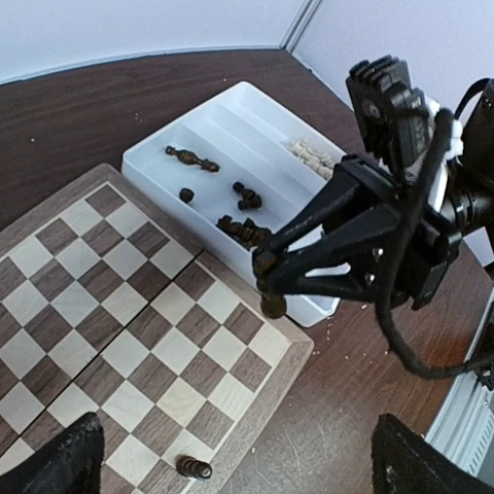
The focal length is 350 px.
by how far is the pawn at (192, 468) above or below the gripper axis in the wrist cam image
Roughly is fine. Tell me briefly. Just 0.12 meters down.
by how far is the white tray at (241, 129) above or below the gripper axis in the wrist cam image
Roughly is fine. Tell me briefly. Just 0.06 meters up.
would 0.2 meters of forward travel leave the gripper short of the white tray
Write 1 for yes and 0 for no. 1
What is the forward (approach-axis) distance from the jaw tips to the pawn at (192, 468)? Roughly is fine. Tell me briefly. Looks like 0.06 meters.
